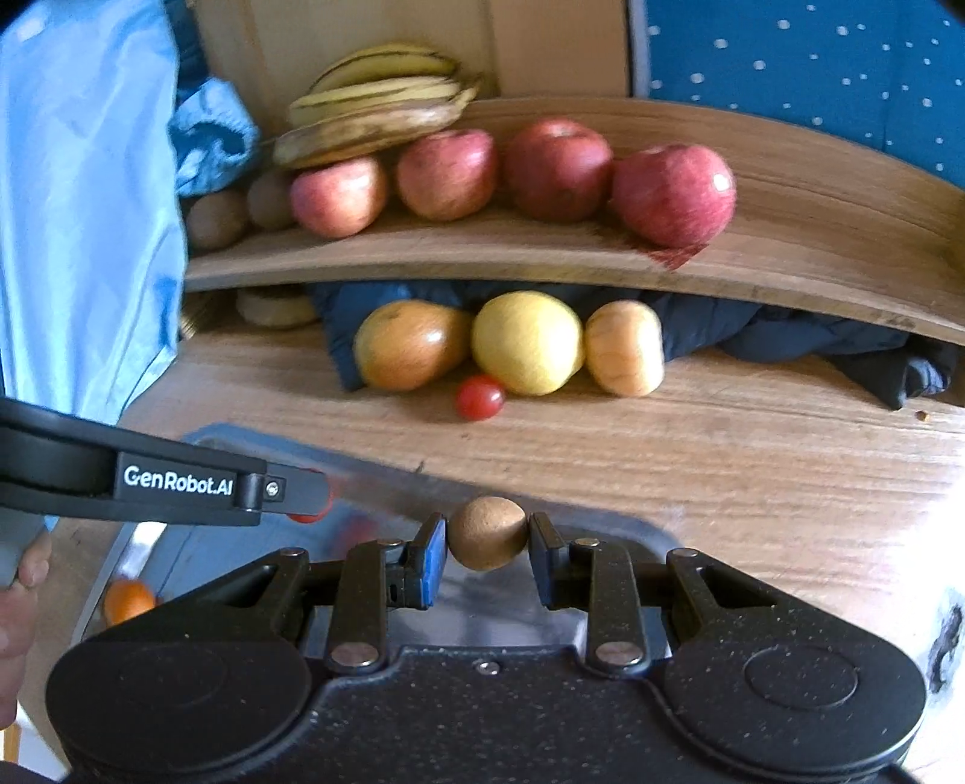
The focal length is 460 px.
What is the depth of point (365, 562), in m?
0.086
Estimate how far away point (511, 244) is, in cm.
23.9
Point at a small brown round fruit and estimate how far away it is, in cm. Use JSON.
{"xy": [487, 533], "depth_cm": 13.4}
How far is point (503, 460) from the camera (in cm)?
22.8
